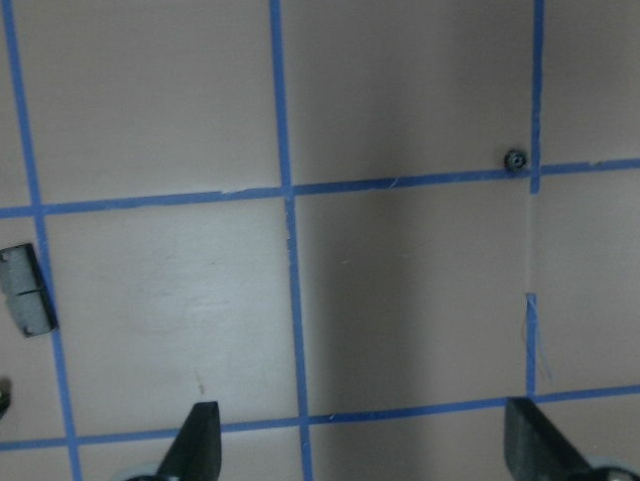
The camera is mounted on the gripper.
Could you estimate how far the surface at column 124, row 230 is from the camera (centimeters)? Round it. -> 45
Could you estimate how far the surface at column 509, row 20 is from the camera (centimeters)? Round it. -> 44
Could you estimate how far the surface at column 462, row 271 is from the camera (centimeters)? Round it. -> 47
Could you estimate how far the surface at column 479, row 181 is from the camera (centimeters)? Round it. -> 46
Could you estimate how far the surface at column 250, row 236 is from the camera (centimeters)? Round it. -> 46
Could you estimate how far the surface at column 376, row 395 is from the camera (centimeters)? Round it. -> 49
